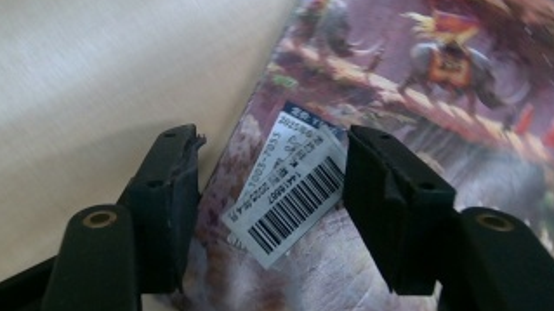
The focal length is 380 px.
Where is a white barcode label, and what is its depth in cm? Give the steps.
Pixel: (275, 214)
Opposite edges: (243, 245), (342, 147)
Apparent size = sqrt((342 - 243)^2 + (245 - 147)^2) = 139 px
True size: about 3.8 cm
Depth = focal length * true size / apparent size = 380 * 3.8 / 139 = 10.4 cm
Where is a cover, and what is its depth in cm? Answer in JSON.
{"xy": [440, 49], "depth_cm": 12.0}
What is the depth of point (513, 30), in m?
0.123
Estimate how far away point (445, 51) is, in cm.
12.0
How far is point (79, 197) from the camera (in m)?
0.104
